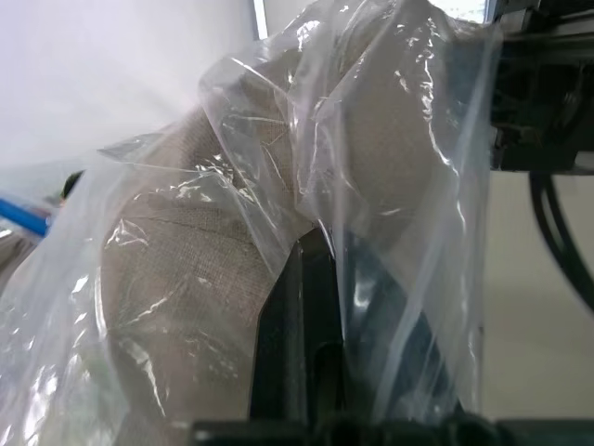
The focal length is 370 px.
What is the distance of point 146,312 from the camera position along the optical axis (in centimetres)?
10.1

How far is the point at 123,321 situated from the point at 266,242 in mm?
46

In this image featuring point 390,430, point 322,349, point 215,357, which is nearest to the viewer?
point 390,430

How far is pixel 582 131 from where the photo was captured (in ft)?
0.357

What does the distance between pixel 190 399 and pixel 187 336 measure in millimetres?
16

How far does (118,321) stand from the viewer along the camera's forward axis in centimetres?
10.1

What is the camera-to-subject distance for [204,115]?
0.130 meters

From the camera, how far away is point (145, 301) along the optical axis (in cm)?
10.2

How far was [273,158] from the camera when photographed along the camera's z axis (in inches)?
4.32

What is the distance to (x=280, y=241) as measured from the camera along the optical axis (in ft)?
0.331

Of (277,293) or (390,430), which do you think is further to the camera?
(277,293)

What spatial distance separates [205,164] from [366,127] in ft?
0.172

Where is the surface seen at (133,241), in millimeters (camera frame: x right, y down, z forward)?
(-50, 5, 110)

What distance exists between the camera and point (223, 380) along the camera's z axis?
95 millimetres

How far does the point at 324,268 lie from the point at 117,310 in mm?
65

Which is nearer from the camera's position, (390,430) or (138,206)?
(390,430)

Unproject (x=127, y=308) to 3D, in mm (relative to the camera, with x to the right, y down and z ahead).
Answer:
(-48, 24, 103)

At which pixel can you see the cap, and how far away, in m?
(177, 280), 0.104 m
